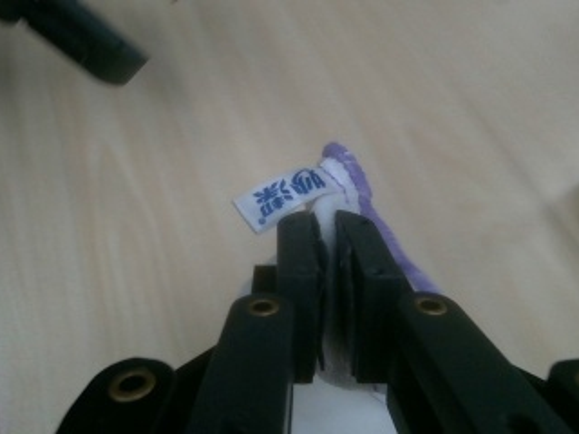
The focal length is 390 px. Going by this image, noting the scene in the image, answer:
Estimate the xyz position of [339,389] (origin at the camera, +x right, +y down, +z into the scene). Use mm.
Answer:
(22, 75, 170)

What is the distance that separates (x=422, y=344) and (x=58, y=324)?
0.532ft

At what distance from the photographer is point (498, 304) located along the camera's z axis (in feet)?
0.644

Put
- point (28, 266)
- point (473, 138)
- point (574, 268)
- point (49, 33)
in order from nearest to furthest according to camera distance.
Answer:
1. point (49, 33)
2. point (28, 266)
3. point (574, 268)
4. point (473, 138)

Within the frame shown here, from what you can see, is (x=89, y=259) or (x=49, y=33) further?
(x=89, y=259)

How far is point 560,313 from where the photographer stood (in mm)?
198

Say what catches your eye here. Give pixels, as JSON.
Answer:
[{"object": "small printed label", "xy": [283, 194]}]

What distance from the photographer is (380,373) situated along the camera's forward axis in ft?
0.263

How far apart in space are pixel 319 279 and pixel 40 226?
6.28 inches

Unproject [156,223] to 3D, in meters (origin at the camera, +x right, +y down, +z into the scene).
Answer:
(-0.065, 0.003, 0.191)

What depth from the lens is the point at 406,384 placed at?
0.069 meters

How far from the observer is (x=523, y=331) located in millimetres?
192

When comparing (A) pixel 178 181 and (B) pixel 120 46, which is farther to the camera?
(A) pixel 178 181

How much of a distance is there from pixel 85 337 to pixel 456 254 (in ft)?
0.597

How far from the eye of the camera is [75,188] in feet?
0.632

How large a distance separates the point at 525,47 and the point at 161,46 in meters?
0.250

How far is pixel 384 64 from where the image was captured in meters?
0.256

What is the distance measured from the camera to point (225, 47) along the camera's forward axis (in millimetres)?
242
